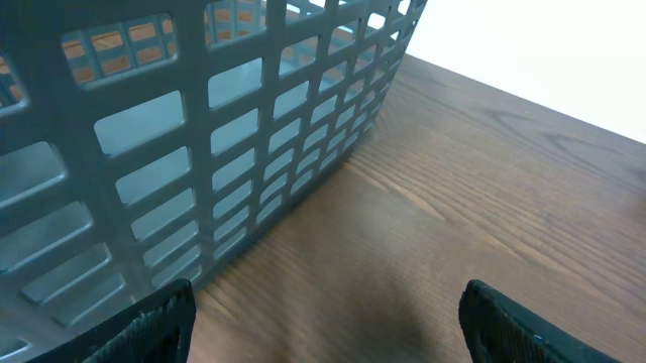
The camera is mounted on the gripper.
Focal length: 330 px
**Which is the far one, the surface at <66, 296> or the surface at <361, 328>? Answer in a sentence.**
Comparing how far the surface at <66, 296> and the surface at <361, 328> are from the camera, the farther is the surface at <361, 328>.

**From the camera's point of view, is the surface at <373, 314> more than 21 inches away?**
No.

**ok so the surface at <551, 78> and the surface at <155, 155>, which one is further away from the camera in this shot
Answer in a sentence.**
When the surface at <551, 78> and the surface at <155, 155> are compared by camera distance, the farther is the surface at <551, 78>.

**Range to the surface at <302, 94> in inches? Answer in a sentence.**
The depth of the surface at <302, 94> is 8 inches.

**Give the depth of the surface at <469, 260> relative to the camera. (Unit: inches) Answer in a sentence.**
Measured from the camera, the surface at <469, 260> is 11 inches away.

